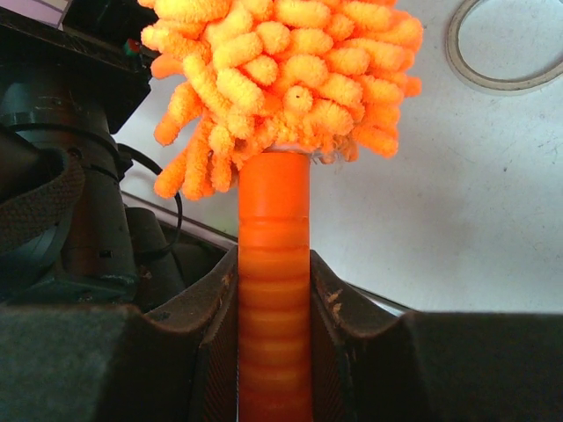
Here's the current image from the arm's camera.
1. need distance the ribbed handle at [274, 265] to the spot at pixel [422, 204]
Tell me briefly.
Approximately 0.208 meters.
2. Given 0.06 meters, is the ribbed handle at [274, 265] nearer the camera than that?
No.
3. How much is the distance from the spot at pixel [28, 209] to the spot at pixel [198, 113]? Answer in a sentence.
I get 0.057 meters.
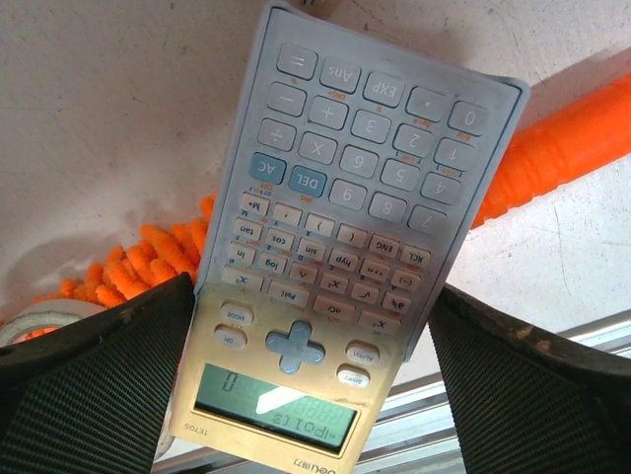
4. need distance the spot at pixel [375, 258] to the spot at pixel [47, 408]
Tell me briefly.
Approximately 0.091 meters.
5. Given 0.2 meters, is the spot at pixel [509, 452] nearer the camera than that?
Yes.
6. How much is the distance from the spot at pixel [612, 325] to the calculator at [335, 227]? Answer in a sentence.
I get 0.161 meters.
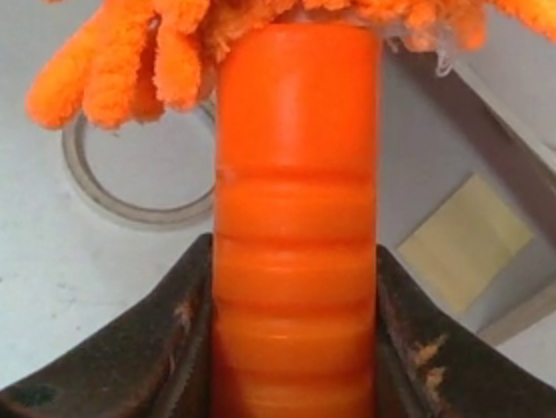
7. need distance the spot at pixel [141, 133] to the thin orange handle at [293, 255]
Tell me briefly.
Approximately 0.336 meters.
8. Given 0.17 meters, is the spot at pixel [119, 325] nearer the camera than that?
Yes.
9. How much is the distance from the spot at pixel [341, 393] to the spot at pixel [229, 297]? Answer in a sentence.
I get 0.020 meters.
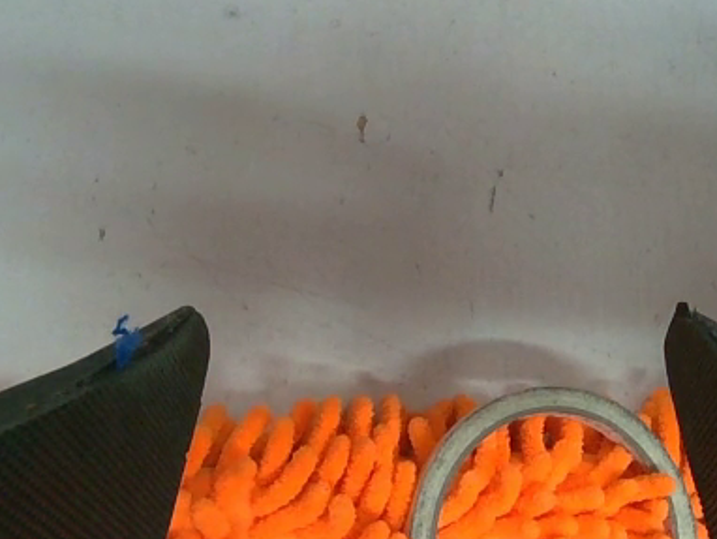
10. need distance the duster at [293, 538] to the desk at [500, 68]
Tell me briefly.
Approximately 0.189 meters.
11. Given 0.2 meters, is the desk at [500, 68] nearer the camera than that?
No.
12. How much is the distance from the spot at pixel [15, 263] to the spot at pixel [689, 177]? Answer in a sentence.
I get 0.255 meters.
